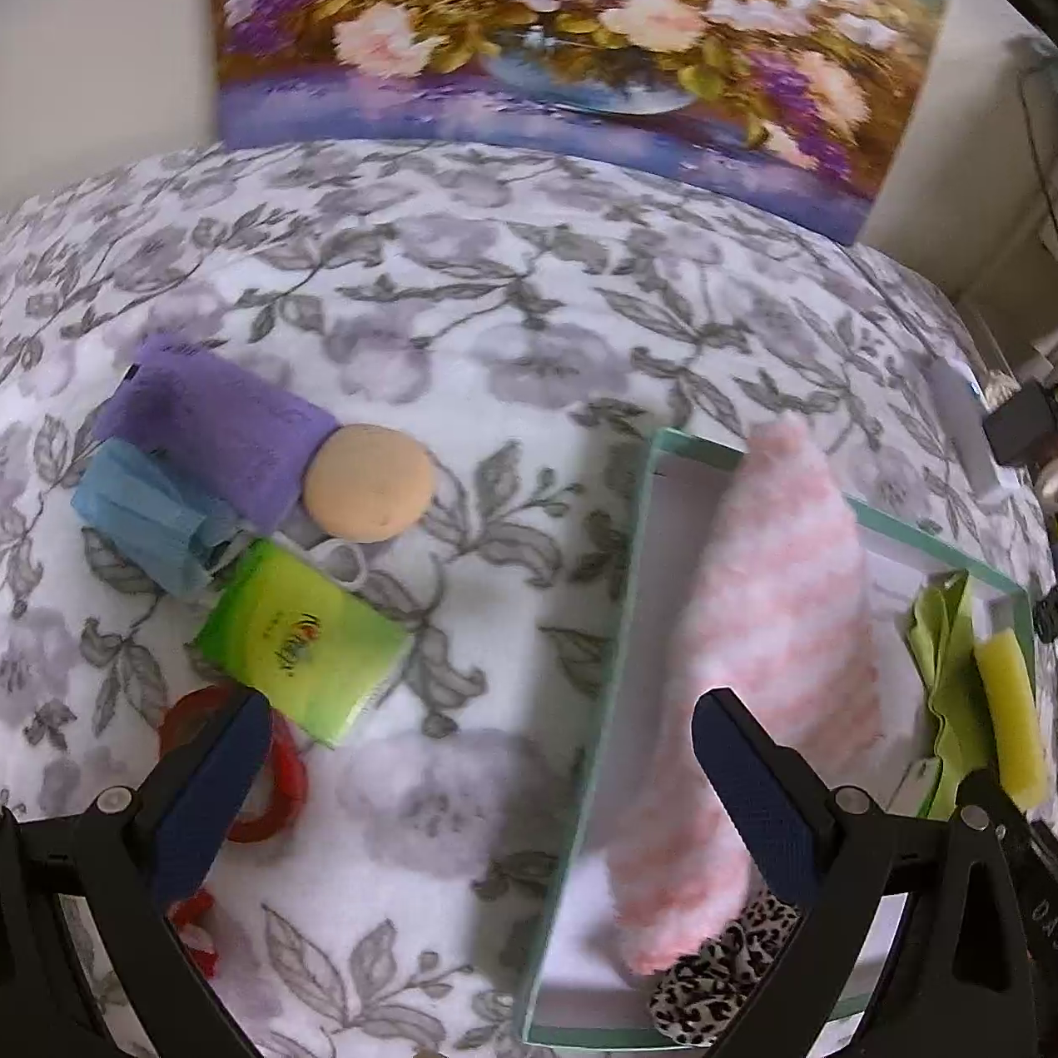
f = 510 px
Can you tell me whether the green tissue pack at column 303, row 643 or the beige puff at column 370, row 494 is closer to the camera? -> The green tissue pack
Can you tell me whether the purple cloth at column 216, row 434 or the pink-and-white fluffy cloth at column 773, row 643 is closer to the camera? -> The pink-and-white fluffy cloth
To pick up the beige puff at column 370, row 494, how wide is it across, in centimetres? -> 5.0cm
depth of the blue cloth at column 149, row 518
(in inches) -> 6.5in
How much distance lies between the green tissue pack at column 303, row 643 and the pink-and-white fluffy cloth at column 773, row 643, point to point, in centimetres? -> 15.5cm
